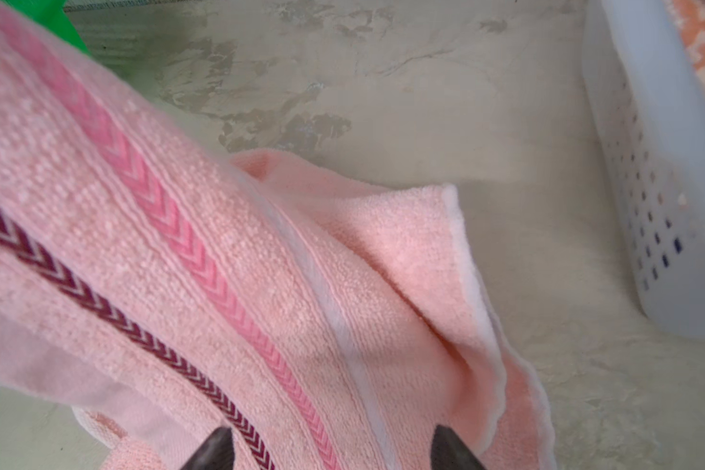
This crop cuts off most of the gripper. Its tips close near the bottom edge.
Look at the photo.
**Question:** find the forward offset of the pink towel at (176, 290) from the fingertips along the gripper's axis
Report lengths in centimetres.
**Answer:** 2.9cm.

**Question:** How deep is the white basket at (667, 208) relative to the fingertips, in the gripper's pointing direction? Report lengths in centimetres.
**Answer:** 6.7cm.

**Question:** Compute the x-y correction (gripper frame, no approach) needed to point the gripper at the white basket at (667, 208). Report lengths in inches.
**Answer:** Right: 5.6in; up: 1.9in.

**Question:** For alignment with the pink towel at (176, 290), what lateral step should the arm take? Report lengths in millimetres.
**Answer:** Left: 49mm.

